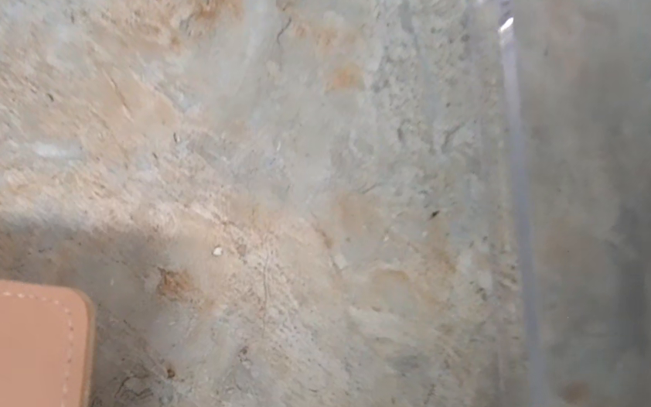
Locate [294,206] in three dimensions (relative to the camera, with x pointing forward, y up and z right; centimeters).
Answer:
(12.6, -0.1, -0.8)

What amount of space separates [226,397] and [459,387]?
54mm

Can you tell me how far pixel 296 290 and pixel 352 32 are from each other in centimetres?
5.9

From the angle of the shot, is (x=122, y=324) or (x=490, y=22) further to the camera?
(x=490, y=22)

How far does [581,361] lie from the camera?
0.126 metres

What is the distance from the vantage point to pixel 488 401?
123mm

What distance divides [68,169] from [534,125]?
0.361 ft

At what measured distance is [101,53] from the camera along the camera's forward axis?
12.7cm

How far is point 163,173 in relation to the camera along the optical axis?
0.123 metres

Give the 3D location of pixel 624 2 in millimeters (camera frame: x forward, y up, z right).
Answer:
(142, 41, 66)

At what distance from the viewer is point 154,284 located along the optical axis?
11.8 cm

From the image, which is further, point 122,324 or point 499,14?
point 499,14

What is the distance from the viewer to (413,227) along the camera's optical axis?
5.05 inches

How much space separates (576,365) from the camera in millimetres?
126

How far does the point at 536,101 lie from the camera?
13.6 cm

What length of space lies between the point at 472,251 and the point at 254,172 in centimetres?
5.4

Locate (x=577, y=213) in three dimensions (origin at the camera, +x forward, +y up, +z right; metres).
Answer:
(0.132, -0.004, 0.056)

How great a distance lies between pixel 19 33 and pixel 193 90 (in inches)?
1.78

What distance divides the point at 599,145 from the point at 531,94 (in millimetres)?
19

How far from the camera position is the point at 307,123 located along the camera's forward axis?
0.130 meters
